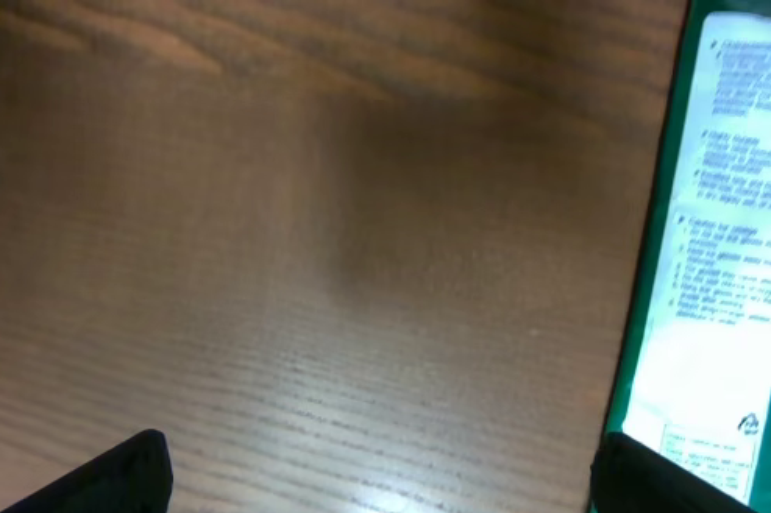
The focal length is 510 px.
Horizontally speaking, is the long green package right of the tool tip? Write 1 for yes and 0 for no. 1
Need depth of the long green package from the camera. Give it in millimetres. Around 189 mm
